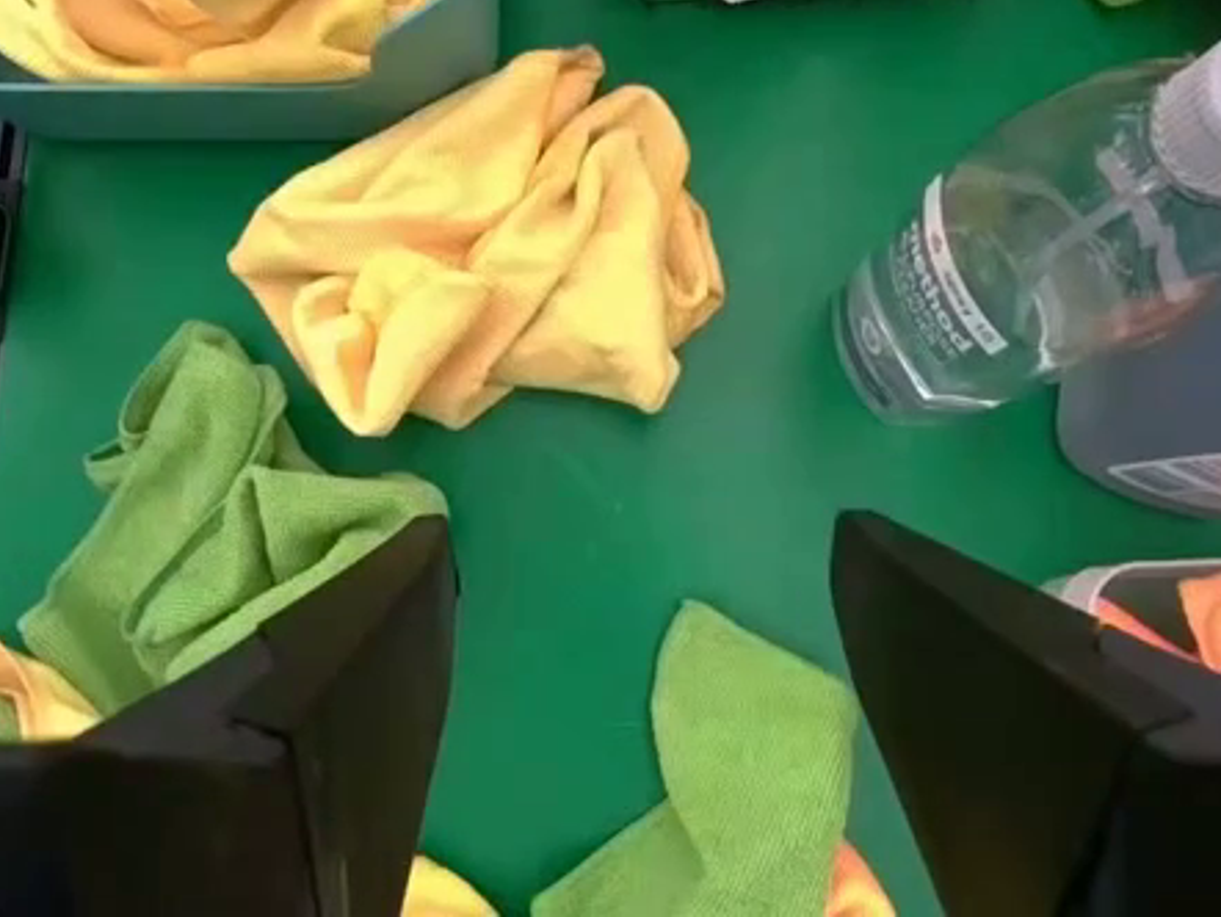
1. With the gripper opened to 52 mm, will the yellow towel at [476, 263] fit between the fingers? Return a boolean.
False
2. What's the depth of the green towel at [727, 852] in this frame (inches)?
Approximately 13.0 in.
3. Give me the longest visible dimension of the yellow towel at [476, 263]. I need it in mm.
close to 173 mm
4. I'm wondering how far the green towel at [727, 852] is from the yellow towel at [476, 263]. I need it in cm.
Close to 24.0 cm.
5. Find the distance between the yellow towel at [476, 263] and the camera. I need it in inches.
The depth is 13.7 in.
